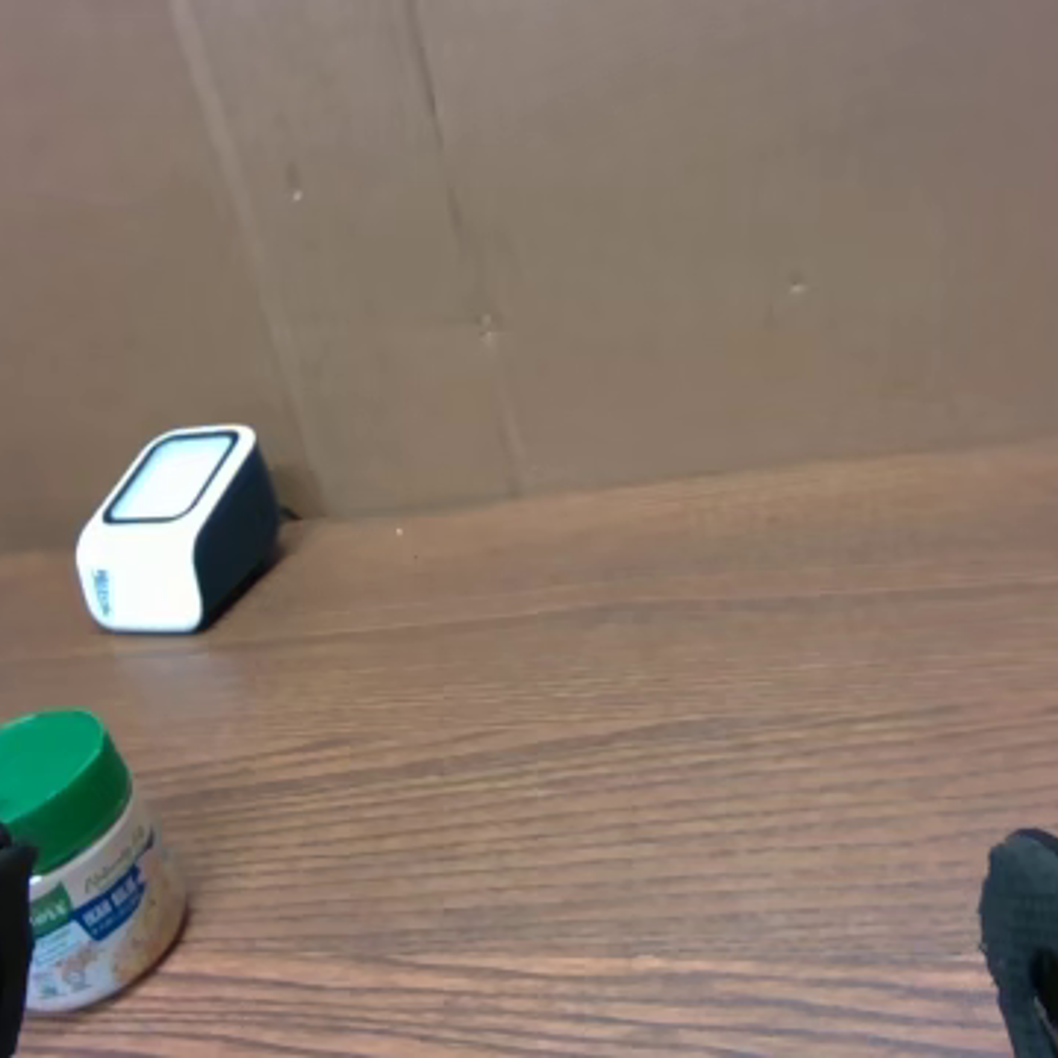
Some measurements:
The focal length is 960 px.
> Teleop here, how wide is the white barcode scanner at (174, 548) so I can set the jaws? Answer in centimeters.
11.6 centimeters
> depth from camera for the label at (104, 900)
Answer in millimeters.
318 millimeters
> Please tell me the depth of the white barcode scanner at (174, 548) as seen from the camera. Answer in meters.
0.552 meters
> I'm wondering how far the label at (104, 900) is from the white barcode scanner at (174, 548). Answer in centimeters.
26.8 centimeters
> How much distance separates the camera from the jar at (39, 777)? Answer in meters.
0.313 meters
